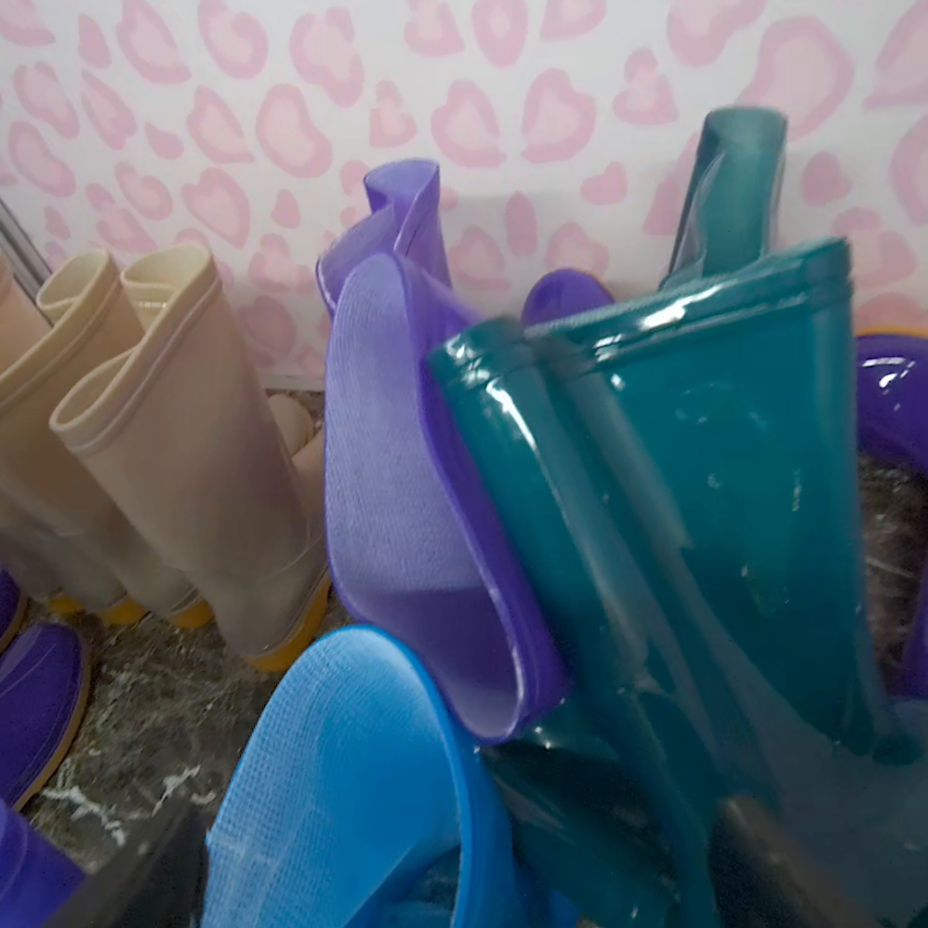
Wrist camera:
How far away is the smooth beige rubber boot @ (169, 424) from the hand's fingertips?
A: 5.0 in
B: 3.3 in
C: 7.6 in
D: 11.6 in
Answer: D
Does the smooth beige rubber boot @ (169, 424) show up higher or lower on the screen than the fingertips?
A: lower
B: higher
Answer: B
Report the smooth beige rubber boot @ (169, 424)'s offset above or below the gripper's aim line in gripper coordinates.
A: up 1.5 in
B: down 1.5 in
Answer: B
